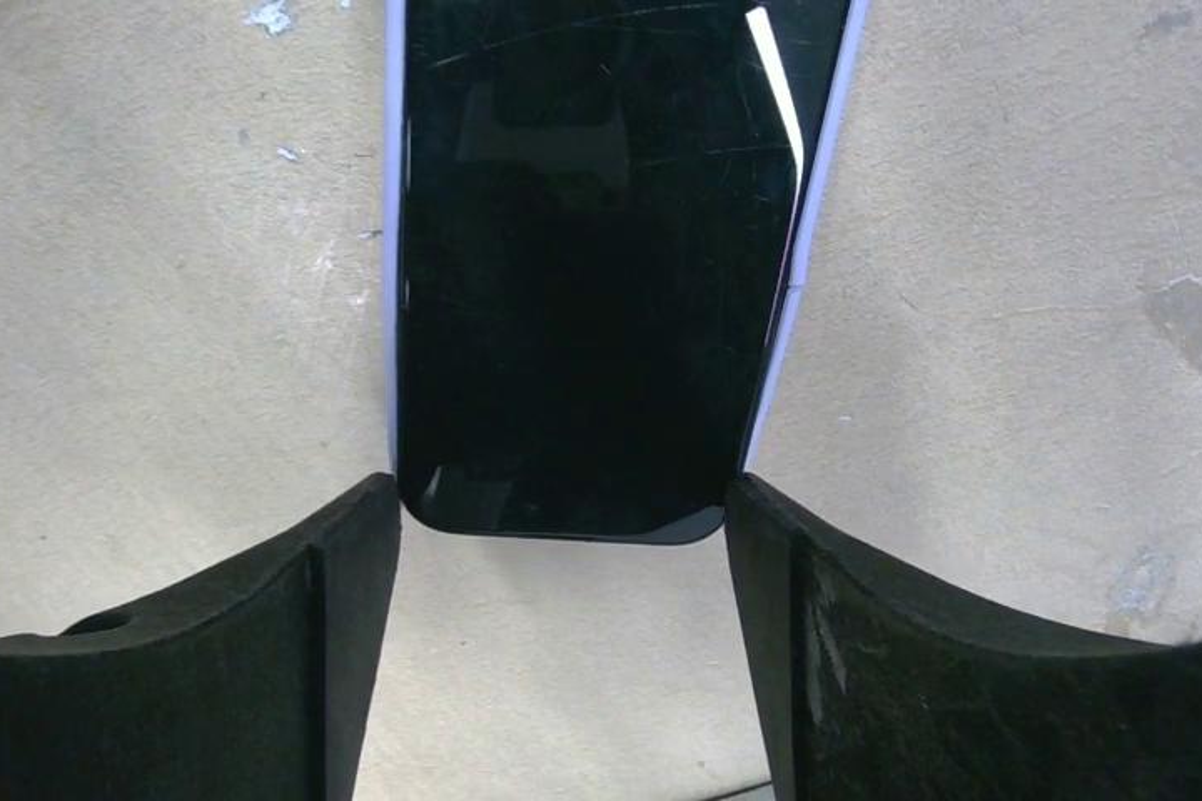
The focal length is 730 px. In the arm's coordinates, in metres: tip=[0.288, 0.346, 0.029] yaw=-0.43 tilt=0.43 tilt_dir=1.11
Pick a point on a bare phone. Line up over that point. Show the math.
Bare phone: at (613, 125)
Going straight down, the gripper lands at: (563, 481)
Gap right in the image ~ 0.009 m
Gap up in the image ~ 0.069 m
Image right, in the arm's axes = (cos(yaw), sin(yaw)) = (cos(-0.43), sin(-0.43)) = (0.909, -0.417)
Image up, in the arm's axes = (-sin(yaw), cos(yaw)) = (0.417, 0.909)
Move = gap right * image right + gap up * image up = 0.009 * (0.909, -0.417) + 0.069 * (0.417, 0.909) = (0.037, 0.059) m
Target = tip + move = (0.288, 0.346) + (0.037, 0.059) = (0.325, 0.405) m
Length of the move = sqrt(0.037**2 + 0.059**2) = 0.070 m
Lined up before the move (within 0.02 m)? 0.070 >= 0.02, so no
